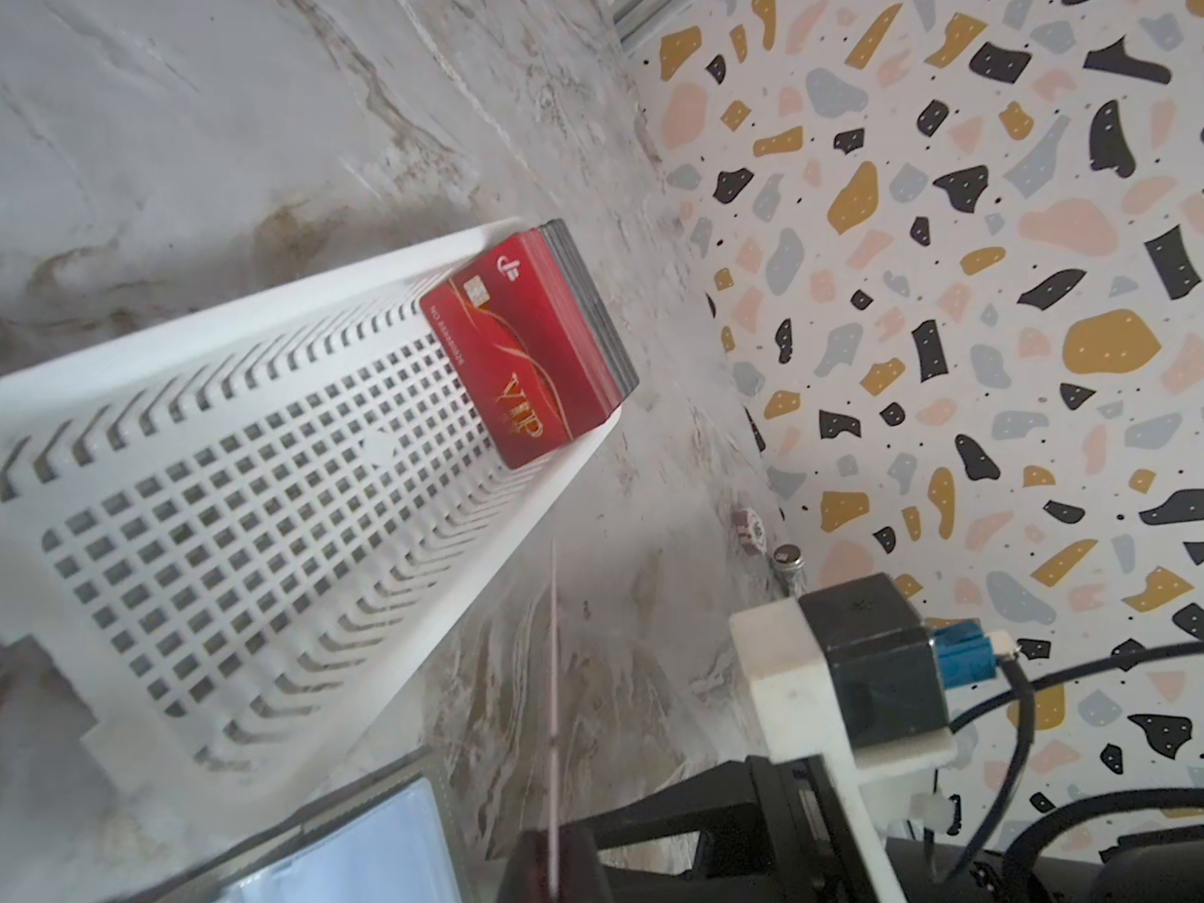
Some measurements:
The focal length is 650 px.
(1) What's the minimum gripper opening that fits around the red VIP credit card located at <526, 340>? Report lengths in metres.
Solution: 0.074 m.
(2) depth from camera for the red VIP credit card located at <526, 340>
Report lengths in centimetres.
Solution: 28.9 cm.
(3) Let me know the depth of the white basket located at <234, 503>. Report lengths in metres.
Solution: 0.204 m.
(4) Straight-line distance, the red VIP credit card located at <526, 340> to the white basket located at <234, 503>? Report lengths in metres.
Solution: 0.138 m.
